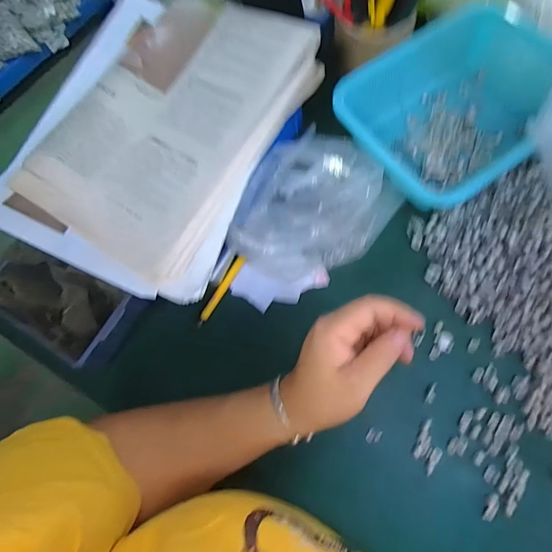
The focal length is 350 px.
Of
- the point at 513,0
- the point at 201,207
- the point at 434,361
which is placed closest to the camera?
the point at 201,207

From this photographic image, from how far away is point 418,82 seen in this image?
0.434 metres

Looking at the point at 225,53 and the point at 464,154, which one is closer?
the point at 225,53

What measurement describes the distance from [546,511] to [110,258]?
0.460m

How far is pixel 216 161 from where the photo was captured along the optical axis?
12.85 inches

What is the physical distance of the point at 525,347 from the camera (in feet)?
1.122

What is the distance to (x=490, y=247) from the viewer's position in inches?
14.06

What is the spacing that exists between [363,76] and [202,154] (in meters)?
0.226

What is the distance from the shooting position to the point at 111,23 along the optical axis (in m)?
0.388

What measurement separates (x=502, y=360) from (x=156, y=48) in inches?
18.97

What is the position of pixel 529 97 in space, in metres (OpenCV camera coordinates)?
(0.338, -0.238, 0.417)

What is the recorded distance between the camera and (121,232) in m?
0.334

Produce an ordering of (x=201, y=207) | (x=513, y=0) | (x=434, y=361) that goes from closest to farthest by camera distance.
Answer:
(x=201, y=207), (x=434, y=361), (x=513, y=0)

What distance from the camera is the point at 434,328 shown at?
1.194 feet

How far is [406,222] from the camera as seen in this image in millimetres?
404

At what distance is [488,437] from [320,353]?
0.686 ft

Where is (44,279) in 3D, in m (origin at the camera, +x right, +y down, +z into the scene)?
(-0.229, 0.000, 0.382)

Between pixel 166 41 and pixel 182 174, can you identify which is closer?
pixel 182 174

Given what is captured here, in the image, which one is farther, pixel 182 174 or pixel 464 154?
pixel 464 154

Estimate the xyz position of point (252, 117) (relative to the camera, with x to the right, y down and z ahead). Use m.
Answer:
(-0.022, -0.151, 0.325)

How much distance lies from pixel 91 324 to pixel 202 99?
0.250 meters

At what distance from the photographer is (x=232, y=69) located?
0.339 metres

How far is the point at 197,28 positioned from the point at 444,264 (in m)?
0.369
